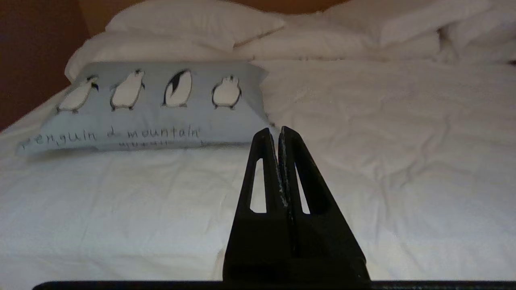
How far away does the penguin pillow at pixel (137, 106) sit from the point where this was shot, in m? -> Around 0.57 metres
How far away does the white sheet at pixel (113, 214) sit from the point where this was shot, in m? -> Around 0.46 metres
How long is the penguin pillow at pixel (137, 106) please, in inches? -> Around 18 inches
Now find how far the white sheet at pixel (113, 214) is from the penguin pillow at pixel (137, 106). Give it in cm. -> Around 24 centimetres
